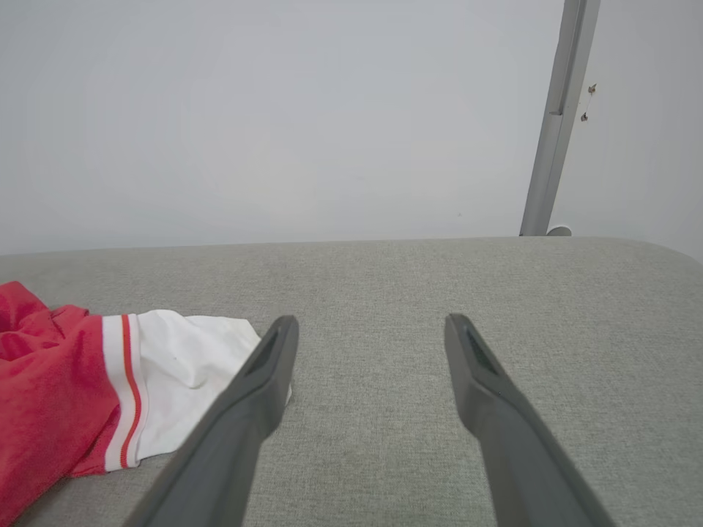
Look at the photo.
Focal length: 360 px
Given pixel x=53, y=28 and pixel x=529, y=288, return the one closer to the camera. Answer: Looking at pixel x=53, y=28 and pixel x=529, y=288, the camera sits closer to pixel x=529, y=288.
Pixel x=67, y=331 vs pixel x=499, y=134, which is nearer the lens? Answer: Comparing how far pixel x=67, y=331 and pixel x=499, y=134 are from the camera, the nearer is pixel x=67, y=331.
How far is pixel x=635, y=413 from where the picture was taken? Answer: Relative to the camera, pixel x=635, y=413 sits at a depth of 219 millimetres.
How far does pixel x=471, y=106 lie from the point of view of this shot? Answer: The distance from the camera to pixel x=471, y=106 is 495 millimetres.
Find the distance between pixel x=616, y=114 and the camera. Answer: The estimated depth of pixel x=616, y=114 from the camera is 548 millimetres.
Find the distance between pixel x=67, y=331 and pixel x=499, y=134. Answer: The distance from pixel x=67, y=331 to pixel x=499, y=134 is 548 millimetres.
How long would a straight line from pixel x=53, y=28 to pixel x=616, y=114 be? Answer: Pixel x=53, y=28 and pixel x=616, y=114 sit about 812 millimetres from each other.
